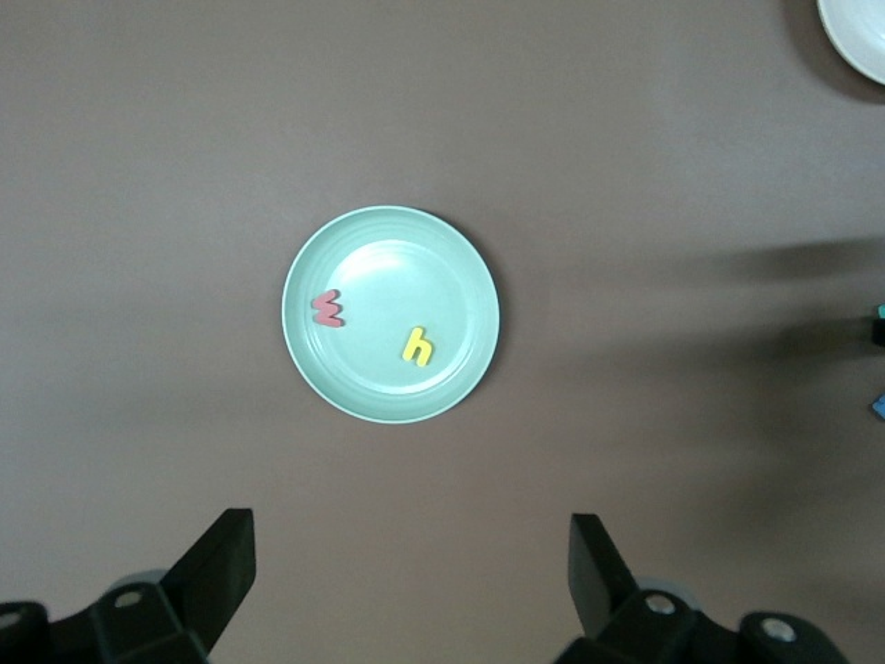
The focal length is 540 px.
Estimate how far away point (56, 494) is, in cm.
58.7
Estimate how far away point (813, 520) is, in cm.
51.3
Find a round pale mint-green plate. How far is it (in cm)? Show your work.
Pixel: (392, 270)
Opposite edges: (282, 314), (498, 314)
Size in the image = 498 − 282 = 216 px
True size ≈ 20.0 cm
Depth = focal length × true size ÷ size in the image = 540 × 20.0 ÷ 216 = 50.0 cm
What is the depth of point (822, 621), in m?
0.533
